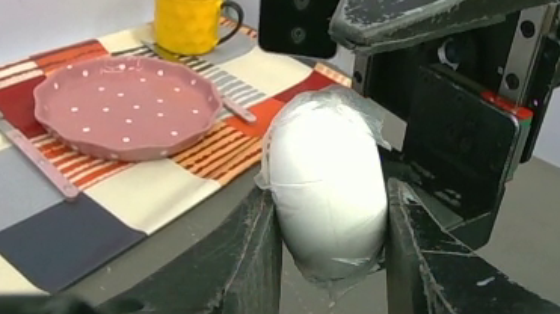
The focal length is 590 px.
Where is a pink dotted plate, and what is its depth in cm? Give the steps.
Position in the image: (127, 104)
Edge pixels: (35, 108), (224, 108)
Span in the image = 224 - 35 = 189 px
Physical span ≈ 19.4 cm
Distance from the camera = focal length × physical span / span in the image = 590 × 19.4 / 189 = 60.6 cm
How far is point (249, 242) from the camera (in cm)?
10.4
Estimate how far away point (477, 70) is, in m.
0.226
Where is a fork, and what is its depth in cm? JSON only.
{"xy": [14, 135], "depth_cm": 58.0}
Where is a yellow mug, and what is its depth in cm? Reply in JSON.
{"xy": [189, 14], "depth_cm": 76.5}
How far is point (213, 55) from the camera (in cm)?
81.1
